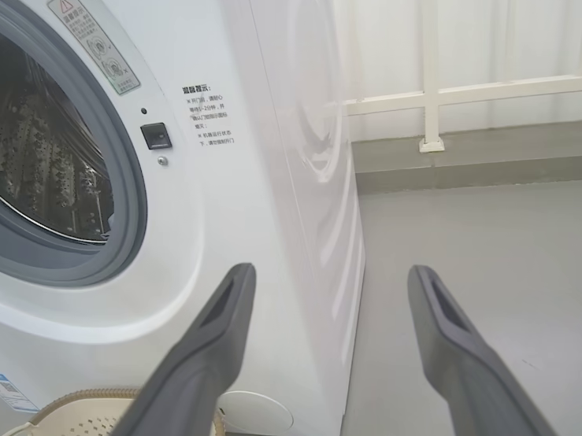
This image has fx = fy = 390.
- lens-to-surface at (437, 115) distance: 1181 mm
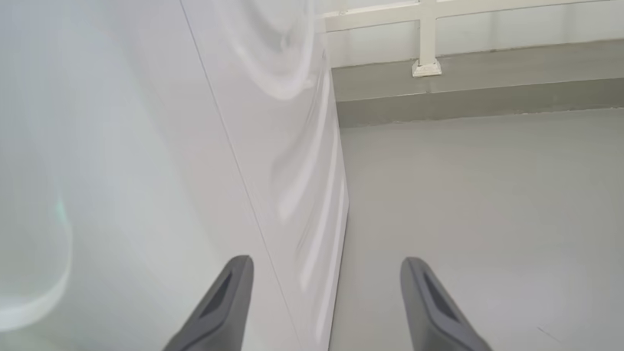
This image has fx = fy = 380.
- lens-to-surface at (574, 270) distance: 538 mm
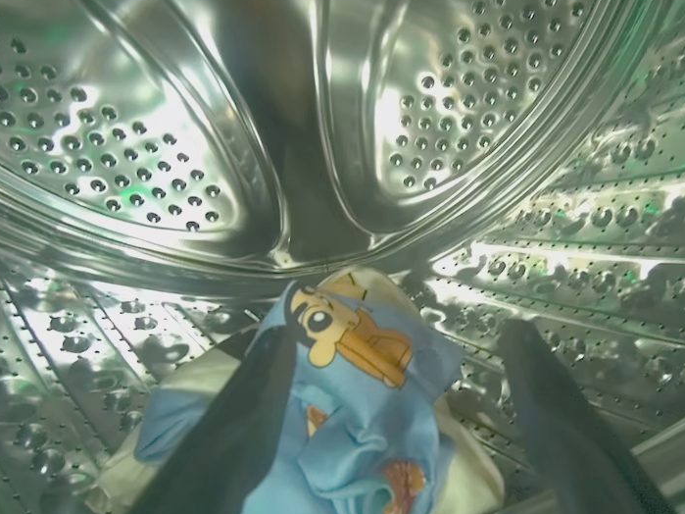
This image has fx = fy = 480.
- lens-to-surface at (578, 50) distance: 308 mm
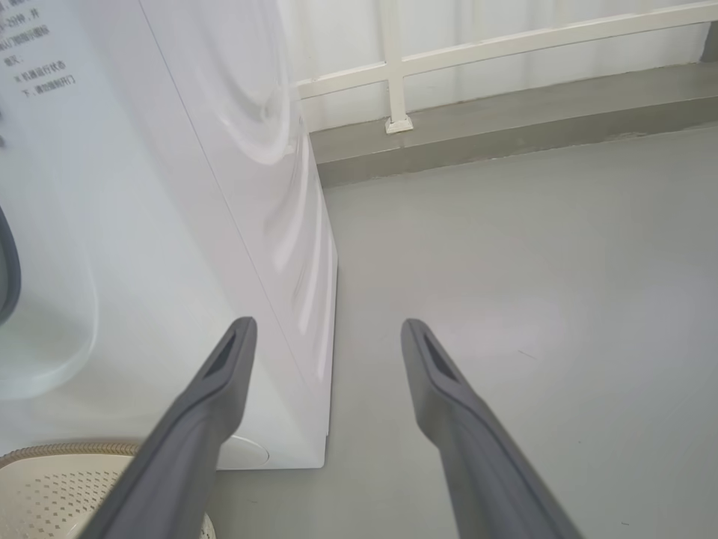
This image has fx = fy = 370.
- lens-to-surface at (153, 207) distance: 201 mm
